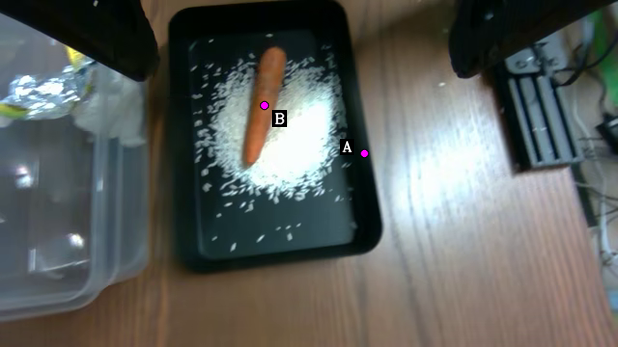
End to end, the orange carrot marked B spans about 131 millimetres.
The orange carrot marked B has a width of 26 millimetres.
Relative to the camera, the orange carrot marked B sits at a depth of 328 millimetres.
